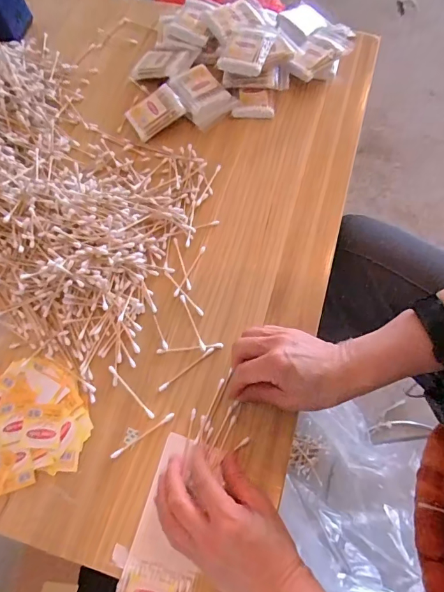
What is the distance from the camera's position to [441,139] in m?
1.25

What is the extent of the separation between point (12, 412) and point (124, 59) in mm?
582

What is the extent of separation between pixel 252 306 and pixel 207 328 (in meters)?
0.06

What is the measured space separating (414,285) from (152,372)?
32.4 cm

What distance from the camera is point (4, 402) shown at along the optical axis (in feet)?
1.39

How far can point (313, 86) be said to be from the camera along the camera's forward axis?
0.59 m

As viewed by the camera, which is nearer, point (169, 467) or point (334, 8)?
point (169, 467)

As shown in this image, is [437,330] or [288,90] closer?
[437,330]

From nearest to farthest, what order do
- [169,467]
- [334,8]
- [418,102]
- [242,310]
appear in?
[169,467]
[242,310]
[418,102]
[334,8]

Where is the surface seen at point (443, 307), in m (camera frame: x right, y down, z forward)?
(0.194, 0.010, 0.345)

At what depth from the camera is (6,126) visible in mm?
549

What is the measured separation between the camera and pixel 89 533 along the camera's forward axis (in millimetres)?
384

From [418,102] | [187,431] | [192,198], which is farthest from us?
[418,102]

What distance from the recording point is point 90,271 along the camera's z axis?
1.489 feet

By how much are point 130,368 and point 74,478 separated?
0.12 meters

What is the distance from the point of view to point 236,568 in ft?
1.05

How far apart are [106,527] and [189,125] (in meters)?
0.52

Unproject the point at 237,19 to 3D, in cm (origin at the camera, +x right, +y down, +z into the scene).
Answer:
(2.3, -41.6, 59.2)

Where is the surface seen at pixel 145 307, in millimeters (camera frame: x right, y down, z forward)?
(-91, 13, 467)

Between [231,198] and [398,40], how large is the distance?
1229mm

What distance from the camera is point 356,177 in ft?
3.96

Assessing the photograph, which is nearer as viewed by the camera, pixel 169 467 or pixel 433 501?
pixel 169 467

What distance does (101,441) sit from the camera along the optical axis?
16.38 inches
